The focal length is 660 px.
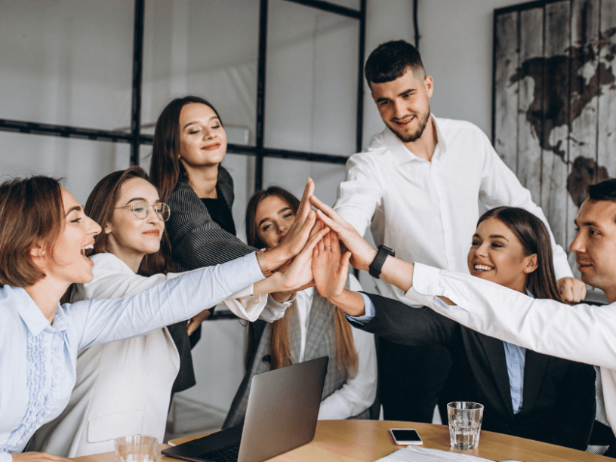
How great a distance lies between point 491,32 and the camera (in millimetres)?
3902

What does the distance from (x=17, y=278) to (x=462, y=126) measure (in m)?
1.83

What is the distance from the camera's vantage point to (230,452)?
1.46 meters

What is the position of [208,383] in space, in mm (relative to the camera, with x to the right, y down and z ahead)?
(-585, 895, 3907)

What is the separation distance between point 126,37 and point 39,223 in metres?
2.41

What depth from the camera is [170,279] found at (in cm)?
176

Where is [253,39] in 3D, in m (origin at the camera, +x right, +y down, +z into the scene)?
(-0.34, -1.19, 4.13)

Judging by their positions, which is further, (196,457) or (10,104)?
(10,104)

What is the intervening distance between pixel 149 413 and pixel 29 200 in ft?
2.27

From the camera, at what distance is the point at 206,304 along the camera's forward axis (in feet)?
5.65

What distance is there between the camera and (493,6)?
3.89 meters

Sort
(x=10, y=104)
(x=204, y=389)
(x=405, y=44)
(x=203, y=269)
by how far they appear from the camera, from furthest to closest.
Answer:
(x=204, y=389) > (x=10, y=104) > (x=405, y=44) > (x=203, y=269)

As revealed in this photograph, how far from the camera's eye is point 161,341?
1.89m

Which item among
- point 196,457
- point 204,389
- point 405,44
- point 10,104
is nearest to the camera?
point 196,457

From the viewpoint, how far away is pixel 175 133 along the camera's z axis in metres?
2.31

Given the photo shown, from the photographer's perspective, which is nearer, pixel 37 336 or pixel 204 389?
pixel 37 336

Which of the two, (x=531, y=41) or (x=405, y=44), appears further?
(x=531, y=41)

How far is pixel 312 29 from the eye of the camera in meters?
4.38

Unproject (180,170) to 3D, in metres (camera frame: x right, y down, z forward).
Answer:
(-0.45, -0.21, 2.31)

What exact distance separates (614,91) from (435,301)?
228cm

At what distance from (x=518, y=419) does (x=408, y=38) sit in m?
3.03

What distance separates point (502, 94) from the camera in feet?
12.5

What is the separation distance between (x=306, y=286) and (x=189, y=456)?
2.13 feet
